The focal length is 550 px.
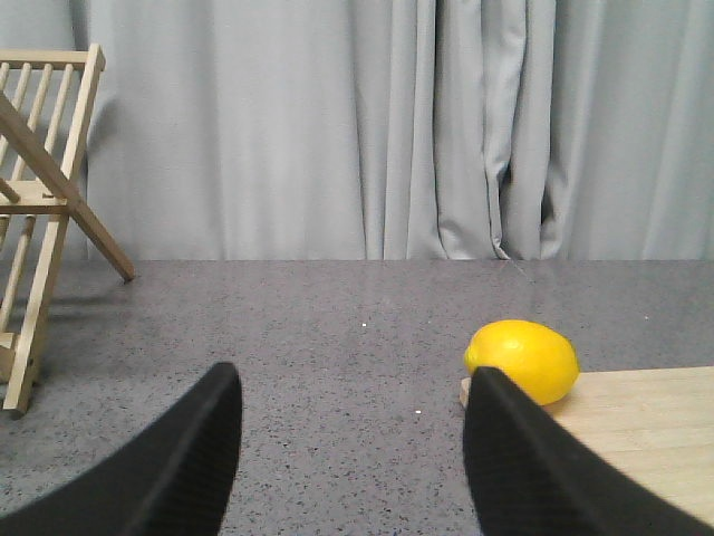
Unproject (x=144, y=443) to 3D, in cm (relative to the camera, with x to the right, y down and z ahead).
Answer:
(-3.0, 2.8, 7.9)

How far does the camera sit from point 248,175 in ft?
2.46

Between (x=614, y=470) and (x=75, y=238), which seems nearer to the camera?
(x=614, y=470)

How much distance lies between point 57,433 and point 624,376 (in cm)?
45.4

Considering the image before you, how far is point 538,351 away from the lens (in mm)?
395

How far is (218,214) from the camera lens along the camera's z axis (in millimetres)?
757

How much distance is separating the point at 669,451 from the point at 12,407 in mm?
474

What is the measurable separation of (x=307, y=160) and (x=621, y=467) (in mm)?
505

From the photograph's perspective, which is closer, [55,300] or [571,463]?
[571,463]

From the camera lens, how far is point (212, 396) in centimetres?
9.2

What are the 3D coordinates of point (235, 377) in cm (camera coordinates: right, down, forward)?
(-2.3, 2.5, 10.2)

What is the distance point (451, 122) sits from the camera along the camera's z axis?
719 mm

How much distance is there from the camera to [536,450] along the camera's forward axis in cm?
8.2

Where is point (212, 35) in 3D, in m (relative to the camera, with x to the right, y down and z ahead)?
(-0.182, -0.263, 0.694)

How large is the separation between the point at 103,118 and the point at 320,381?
43.4 cm

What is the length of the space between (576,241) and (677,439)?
0.46 metres

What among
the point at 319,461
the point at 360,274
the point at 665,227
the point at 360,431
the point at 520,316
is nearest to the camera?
the point at 319,461

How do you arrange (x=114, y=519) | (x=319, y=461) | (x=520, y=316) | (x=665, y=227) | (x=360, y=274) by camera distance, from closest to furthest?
(x=114, y=519), (x=319, y=461), (x=520, y=316), (x=360, y=274), (x=665, y=227)

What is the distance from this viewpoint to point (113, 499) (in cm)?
6.5

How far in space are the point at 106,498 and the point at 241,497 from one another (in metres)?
0.32

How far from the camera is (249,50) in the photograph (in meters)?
0.70

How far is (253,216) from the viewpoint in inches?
29.99

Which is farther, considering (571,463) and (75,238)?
(75,238)
